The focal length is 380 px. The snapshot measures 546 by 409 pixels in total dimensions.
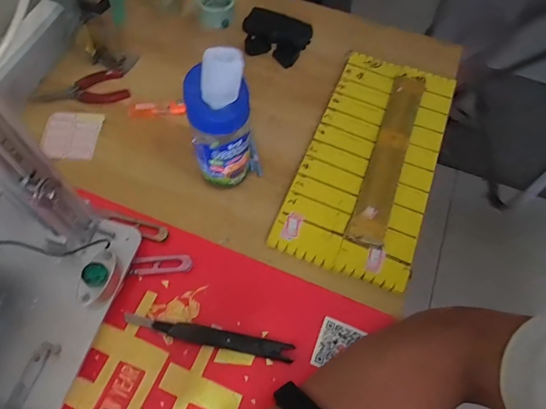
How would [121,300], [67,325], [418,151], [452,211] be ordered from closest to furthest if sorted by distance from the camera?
[67,325] → [121,300] → [418,151] → [452,211]

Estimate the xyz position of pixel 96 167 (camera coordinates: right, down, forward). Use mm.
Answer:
(-226, -47, 489)

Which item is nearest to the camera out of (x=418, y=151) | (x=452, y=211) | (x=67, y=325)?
(x=67, y=325)

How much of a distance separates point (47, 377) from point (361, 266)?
1.094ft

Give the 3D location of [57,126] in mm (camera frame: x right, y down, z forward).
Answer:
(-287, -104, 506)

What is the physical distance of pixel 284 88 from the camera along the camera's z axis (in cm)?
56.3

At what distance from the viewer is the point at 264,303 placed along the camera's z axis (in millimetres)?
418

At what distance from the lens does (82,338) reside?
1.226 ft

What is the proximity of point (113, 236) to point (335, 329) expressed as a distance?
26.4cm

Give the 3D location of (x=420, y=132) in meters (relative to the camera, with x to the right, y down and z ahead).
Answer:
(0.203, -0.099, 0.526)

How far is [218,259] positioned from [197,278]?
32 mm

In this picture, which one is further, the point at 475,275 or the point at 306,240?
the point at 475,275

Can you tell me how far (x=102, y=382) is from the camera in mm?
370

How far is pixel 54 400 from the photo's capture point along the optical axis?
35.0 centimetres

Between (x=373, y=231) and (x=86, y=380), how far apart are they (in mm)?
341

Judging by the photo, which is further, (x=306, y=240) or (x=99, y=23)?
(x=99, y=23)

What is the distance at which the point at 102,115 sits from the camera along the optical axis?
528mm

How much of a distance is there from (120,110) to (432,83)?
17.95 inches

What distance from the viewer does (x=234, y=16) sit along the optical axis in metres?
0.61

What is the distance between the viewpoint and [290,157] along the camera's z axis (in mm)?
506

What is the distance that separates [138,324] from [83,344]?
5.3cm

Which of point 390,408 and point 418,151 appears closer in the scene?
point 390,408

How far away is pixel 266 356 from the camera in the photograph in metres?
0.39
